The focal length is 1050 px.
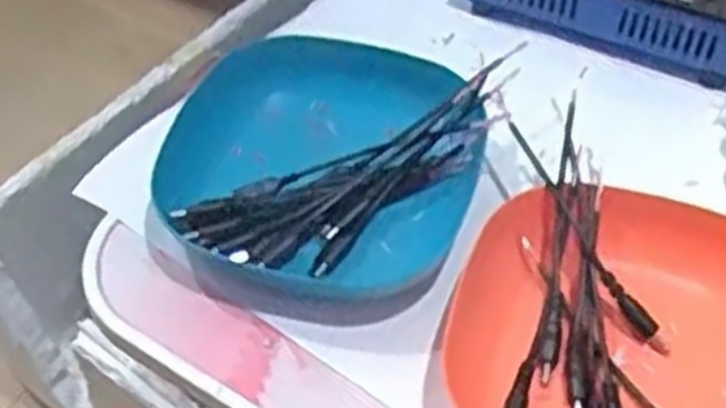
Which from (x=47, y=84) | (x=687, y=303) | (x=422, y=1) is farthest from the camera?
(x=47, y=84)

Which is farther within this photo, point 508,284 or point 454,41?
point 454,41

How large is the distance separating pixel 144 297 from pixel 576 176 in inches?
7.65

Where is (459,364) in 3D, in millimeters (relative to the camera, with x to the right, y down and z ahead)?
(38, 63, 419)

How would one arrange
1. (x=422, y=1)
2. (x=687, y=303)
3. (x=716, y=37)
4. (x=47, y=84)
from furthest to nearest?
(x=47, y=84) > (x=422, y=1) > (x=716, y=37) > (x=687, y=303)

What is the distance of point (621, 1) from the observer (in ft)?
1.75

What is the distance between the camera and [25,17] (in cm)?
141.8

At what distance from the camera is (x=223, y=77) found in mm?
488

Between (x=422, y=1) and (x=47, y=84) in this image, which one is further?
(x=47, y=84)

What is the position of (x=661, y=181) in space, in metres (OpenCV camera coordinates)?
(0.139, -0.010, 0.494)

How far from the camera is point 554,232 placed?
1.476ft

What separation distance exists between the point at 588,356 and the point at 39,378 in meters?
0.64

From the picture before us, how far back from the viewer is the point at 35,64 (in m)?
1.43

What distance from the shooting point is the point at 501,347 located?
42.9cm

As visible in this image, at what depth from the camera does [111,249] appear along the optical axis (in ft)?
1.54

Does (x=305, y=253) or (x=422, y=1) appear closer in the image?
(x=305, y=253)

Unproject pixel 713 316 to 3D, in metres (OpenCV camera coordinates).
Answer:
(0.142, 0.045, 0.432)

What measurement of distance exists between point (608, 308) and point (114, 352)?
1.442 ft

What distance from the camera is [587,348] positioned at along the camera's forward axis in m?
0.43

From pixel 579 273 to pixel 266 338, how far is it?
13.4 centimetres

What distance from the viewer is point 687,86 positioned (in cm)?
53.1

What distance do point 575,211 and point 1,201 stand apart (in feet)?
1.86
